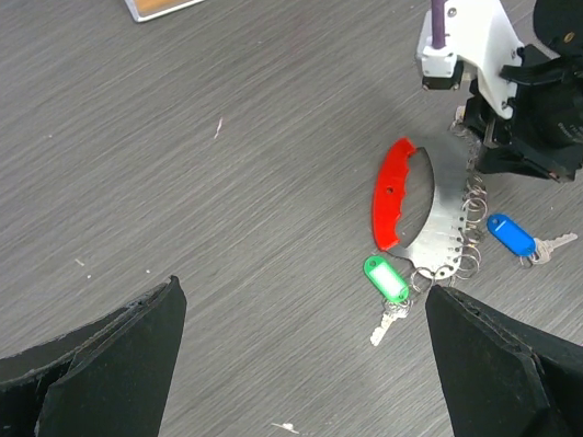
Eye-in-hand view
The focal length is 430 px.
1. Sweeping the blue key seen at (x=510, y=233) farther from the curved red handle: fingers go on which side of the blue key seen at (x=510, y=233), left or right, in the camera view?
Left
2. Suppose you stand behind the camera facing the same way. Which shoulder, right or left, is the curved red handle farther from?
Left
